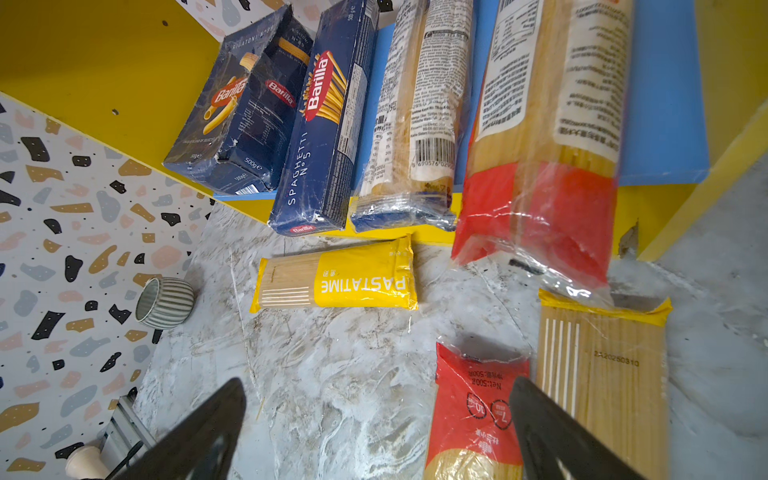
how far is the blue board at x=665, y=105 away from the gripper tips
Report lengths in millimeters.

203

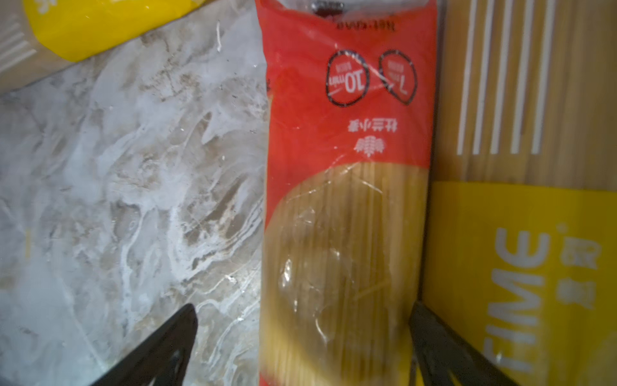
how far is the red floor bag at x=347, y=200 away from the gripper tips
Report lengths in millimeters.

51

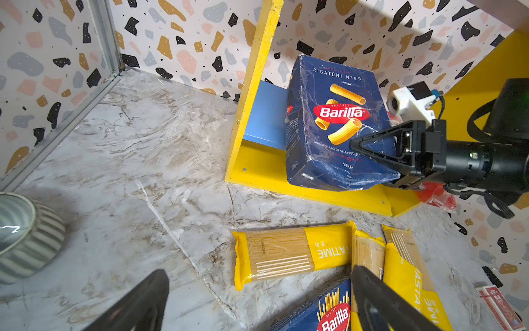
how far is the rigatoni box at x=329, y=120 away from the gripper tips
Report lengths in millimeters.

253

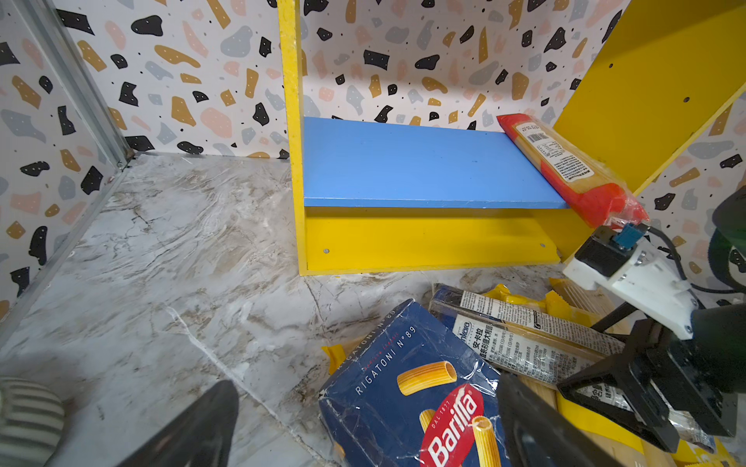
how far is the wide Barilla box at x=403, y=396 away from the gripper tips
Report lengths in millimeters.

166

